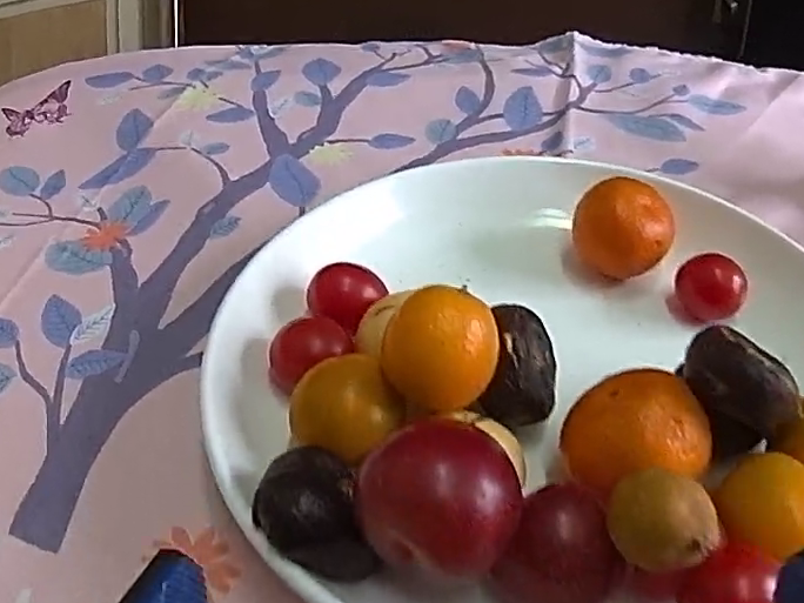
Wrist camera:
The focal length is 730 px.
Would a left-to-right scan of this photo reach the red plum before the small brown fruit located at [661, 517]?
yes

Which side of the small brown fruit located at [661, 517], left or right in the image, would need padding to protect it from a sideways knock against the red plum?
left

